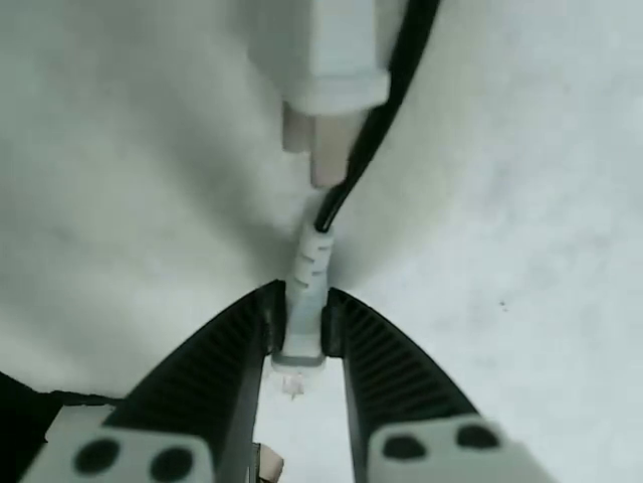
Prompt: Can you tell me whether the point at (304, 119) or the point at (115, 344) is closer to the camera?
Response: the point at (304, 119)

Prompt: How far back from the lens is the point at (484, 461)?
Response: Around 7 cm.

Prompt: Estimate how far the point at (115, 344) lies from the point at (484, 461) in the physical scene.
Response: Approximately 14 cm.

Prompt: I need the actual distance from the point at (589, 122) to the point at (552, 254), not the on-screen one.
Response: Approximately 3 cm.

